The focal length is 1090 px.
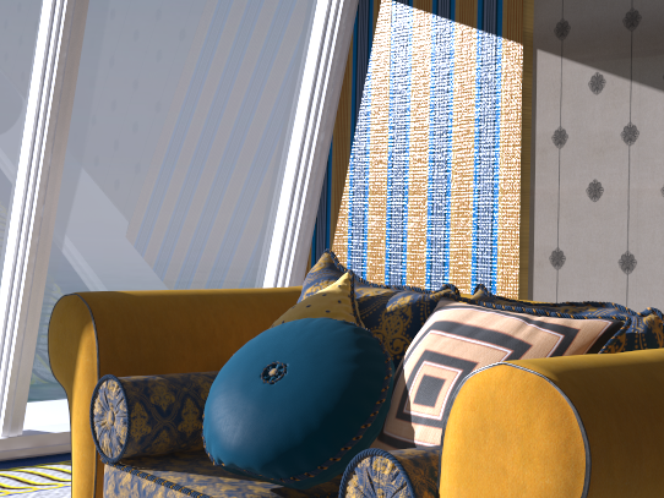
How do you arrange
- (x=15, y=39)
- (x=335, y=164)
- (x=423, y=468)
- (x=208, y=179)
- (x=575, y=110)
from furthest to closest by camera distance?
1. (x=208, y=179)
2. (x=15, y=39)
3. (x=335, y=164)
4. (x=575, y=110)
5. (x=423, y=468)

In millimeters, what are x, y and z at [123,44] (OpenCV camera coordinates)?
(-5510, -5395, 28118)

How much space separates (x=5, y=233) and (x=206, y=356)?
24939 mm

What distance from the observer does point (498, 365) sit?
1.79 metres

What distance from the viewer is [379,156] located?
5032 millimetres

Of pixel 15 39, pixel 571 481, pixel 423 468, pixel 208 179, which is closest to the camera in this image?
pixel 571 481

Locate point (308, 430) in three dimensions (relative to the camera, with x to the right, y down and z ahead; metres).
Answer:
(-0.05, 0.38, 2.33)

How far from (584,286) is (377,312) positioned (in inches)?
65.8

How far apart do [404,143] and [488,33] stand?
64cm

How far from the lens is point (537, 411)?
172 cm

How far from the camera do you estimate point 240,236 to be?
30000 mm

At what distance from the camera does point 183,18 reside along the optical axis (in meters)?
28.9

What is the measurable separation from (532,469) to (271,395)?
81 cm

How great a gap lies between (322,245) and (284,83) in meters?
25.3

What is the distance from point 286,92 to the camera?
30203 mm

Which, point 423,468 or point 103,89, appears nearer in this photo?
point 423,468

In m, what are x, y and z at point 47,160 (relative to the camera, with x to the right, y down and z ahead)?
(-1.15, -0.36, 4.31)

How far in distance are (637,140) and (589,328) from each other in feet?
6.43

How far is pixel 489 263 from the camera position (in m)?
4.55

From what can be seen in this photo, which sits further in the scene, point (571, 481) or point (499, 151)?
point (499, 151)

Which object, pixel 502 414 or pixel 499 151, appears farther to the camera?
pixel 499 151

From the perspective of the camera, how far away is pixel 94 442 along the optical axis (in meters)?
2.78

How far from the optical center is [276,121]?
30.1m
